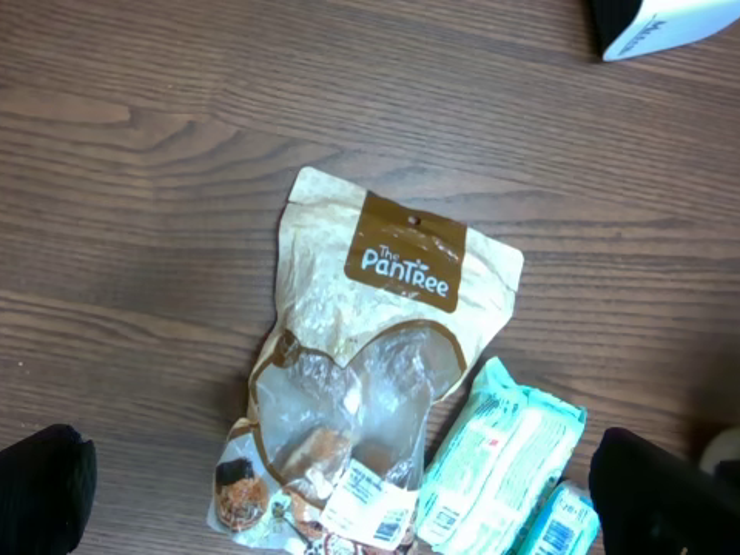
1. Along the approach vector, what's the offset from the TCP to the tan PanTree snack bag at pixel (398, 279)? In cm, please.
about 18.6 centimeters
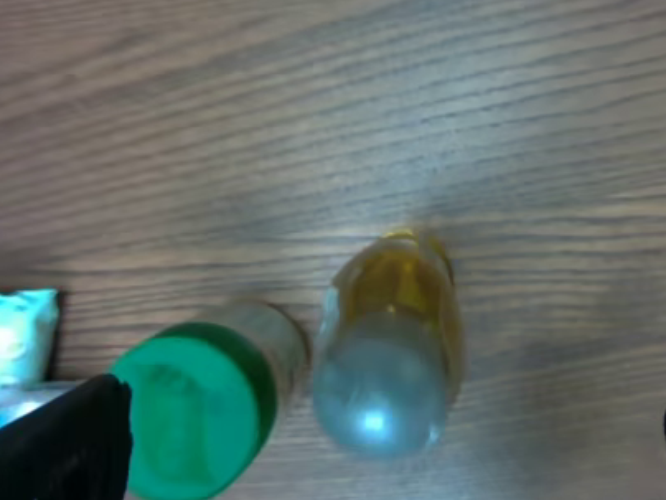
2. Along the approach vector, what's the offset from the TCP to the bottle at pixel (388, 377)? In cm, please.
about 2.2 centimeters
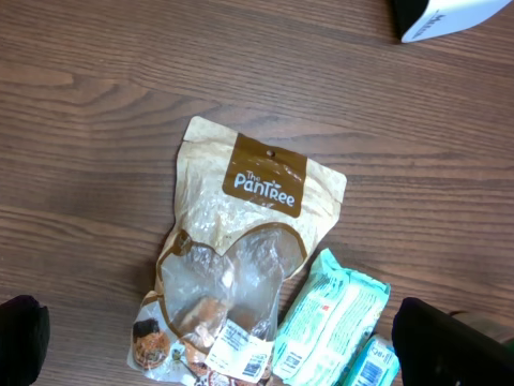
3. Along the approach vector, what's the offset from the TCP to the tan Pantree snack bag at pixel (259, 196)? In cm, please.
about 18.5 centimeters
